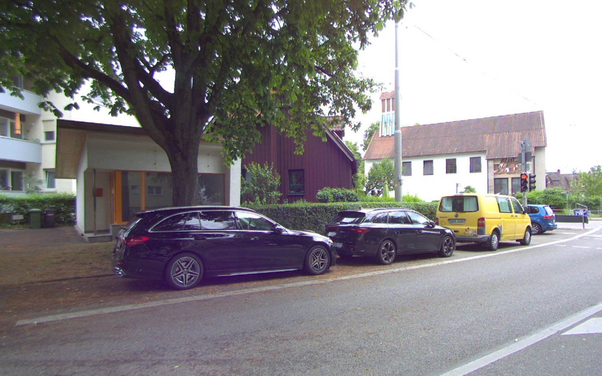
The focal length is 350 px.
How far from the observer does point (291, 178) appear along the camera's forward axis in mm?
23041

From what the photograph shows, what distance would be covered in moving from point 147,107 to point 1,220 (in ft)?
44.1

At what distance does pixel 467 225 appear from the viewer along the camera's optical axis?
40.1ft

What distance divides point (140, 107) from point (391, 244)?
7109mm

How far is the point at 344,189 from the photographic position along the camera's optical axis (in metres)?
18.5

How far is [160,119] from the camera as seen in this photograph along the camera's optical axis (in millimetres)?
9310

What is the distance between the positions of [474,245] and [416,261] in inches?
184

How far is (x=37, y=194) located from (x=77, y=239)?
25.1 ft

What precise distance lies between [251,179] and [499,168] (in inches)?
1701

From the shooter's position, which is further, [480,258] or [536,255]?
[536,255]

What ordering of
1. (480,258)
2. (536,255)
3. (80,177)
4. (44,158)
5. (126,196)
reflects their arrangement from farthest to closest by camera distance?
(44,158)
(126,196)
(80,177)
(536,255)
(480,258)

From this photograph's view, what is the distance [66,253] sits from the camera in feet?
29.1

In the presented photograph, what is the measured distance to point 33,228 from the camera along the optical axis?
51.9 ft

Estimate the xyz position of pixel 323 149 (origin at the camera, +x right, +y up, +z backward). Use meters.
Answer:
(1.23, 1.99, -19.37)

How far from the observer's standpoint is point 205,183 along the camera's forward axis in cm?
1753

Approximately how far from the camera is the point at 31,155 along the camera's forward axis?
792 inches

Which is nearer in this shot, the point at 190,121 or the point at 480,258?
the point at 190,121

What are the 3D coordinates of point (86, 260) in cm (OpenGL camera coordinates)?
(-489, -158, -791)

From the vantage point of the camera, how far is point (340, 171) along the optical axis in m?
19.2

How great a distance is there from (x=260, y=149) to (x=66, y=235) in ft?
30.7

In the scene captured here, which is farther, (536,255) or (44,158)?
(44,158)

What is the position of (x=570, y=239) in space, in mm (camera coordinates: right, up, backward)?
(11402, -2107, -15092)

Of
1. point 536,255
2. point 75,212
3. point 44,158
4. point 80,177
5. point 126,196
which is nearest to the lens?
point 536,255
